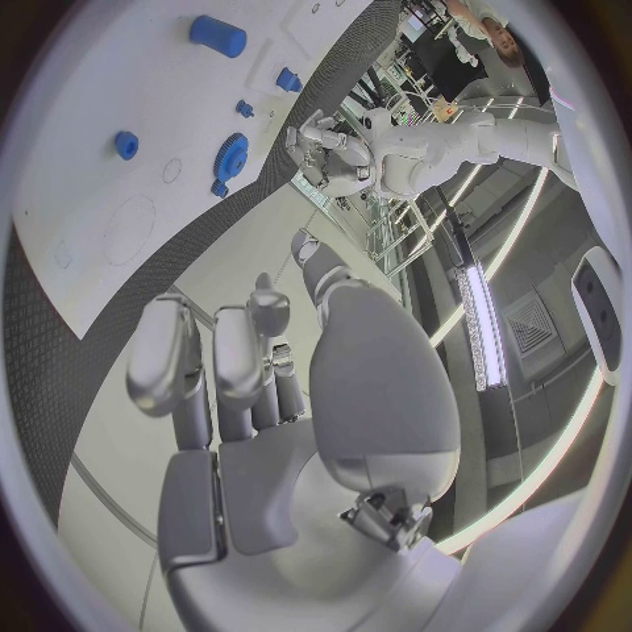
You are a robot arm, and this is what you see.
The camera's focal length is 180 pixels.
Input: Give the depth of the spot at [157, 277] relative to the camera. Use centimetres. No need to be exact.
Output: 22 centimetres
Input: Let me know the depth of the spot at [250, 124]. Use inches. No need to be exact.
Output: 8 inches
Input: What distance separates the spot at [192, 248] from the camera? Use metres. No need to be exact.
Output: 0.29 metres
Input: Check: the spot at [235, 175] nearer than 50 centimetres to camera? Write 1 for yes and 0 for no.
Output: 1
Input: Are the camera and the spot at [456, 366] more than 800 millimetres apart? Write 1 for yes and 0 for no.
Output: 1
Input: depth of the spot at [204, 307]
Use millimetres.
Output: 887 millimetres
